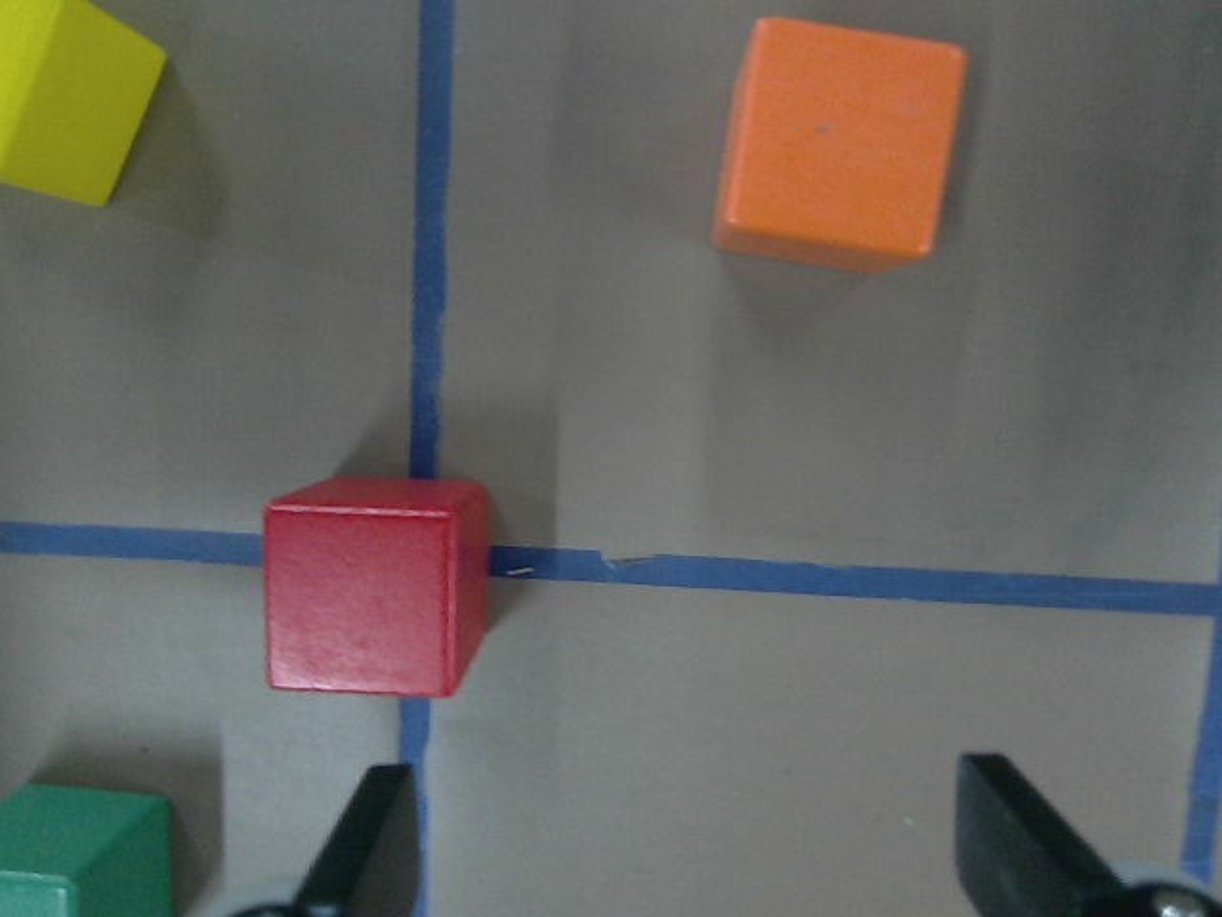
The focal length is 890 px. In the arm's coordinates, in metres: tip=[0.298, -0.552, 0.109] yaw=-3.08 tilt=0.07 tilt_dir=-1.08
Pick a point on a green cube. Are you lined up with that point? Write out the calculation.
Green cube: at (83, 851)
Going straight down, the gripper lands at: (665, 628)
Gap right in the picture ≈ -0.167 m
Gap up in the picture ≈ -0.054 m
Picture right, in the arm's axes = (cos(yaw), sin(yaw)) = (cos(-3.08), sin(-3.08)) = (-0.998, -0.062)
Picture up, in the arm's axes = (-sin(yaw), cos(yaw)) = (0.062, -0.998)
Move = gap right × picture right + gap up × picture up = -0.167 × (-0.998, -0.062) + (-0.054) × (0.062, -0.998) = (0.163, 0.064) m
Goal = tip + move = (0.298, -0.552) + (0.163, 0.064) = (0.461, -0.488) m
Length of the move = √(0.163² + 0.064²) = 0.175 m
Lined up (within 0.02 m)? 0.175 ≥ 0.02, so no
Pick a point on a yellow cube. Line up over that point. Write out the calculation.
Yellow cube: at (79, 75)
Going straight down, the gripper lands at: (665, 628)
Gap right in the picture ≈ -0.146 m
Gap up in the picture ≈ 0.154 m
Picture right, in the arm's axes = (cos(yaw), sin(yaw)) = (cos(-3.08), sin(-3.08)) = (-0.998, -0.062)
Picture up, in the arm's axes = (-sin(yaw), cos(yaw)) = (0.062, -0.998)
Move = gap right × picture right + gap up × picture up = -0.146 × (-0.998, -0.062) + 0.154 × (0.062, -0.998) = (0.155, -0.145) m
Goal = tip + move = (0.298, -0.552) + (0.155, -0.145) = (0.453, -0.697) m
Length of the move = √(0.155² + (-0.145)²) = 0.212 m
Lined up before the move (within 0.02 m)? 0.212 ≥ 0.02, so no
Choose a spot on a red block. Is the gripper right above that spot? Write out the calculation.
Red block: at (375, 562)
Going straight down, the gripper lands at: (665, 628)
Gap right in the picture ≈ -0.073 m
Gap up in the picture ≈ 0.030 m
Picture right, in the arm's axes = (cos(yaw), sin(yaw)) = (cos(-3.08), sin(-3.08)) = (-0.998, -0.062)
Picture up, in the arm's axes = (-sin(yaw), cos(yaw)) = (0.062, -0.998)
Move = gap right × picture right + gap up × picture up = -0.073 × (-0.998, -0.062) + 0.030 × (0.062, -0.998) = (0.075, -0.025) m
Goal = tip + move = (0.298, -0.552) + (0.075, -0.025) = (0.373, -0.577) m
Length of the move = √(0.075² + (-0.025)²) = 0.079 m
Lined up (within 0.02 m)? 0.079 ≥ 0.02, so no
